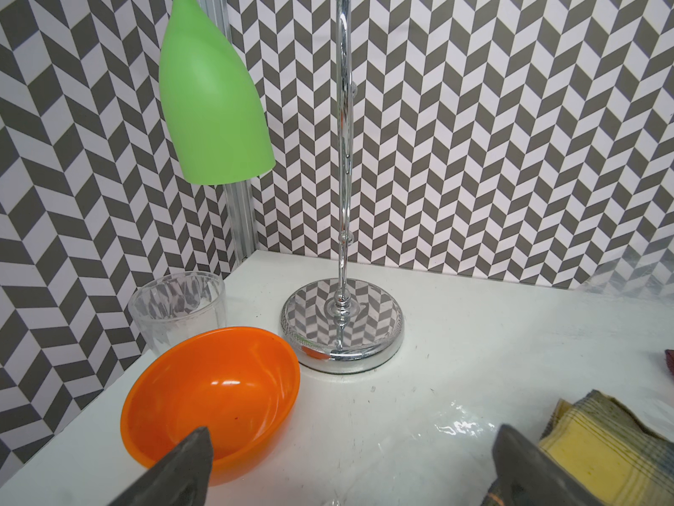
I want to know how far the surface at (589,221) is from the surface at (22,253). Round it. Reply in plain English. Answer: roughly 0.69 m
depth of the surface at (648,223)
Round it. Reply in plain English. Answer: I'd say 0.43 m.
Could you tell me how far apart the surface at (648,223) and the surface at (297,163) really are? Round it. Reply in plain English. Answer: About 0.53 m.
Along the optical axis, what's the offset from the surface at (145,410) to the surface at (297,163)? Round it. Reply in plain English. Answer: 0.27 m more distance.
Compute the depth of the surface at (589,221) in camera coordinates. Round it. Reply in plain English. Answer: Looks like 0.45 m.
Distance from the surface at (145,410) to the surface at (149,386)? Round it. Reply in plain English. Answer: ~0.02 m
